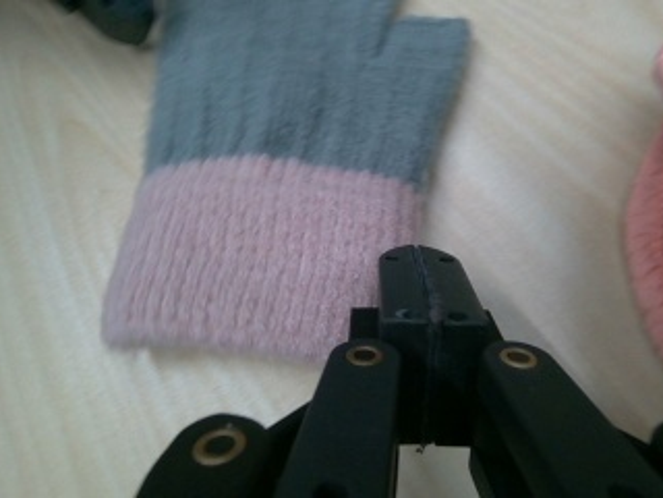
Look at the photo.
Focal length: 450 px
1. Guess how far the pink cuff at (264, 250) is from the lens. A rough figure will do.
It's 13 centimetres away.
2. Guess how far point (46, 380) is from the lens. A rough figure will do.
It's 14 centimetres away.
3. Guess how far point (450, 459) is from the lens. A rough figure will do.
It's 11 centimetres away.
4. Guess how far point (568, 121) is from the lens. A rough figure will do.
It's 13 centimetres away.
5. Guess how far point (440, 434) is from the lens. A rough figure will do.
It's 8 centimetres away.
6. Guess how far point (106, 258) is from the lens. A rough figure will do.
It's 15 centimetres away.
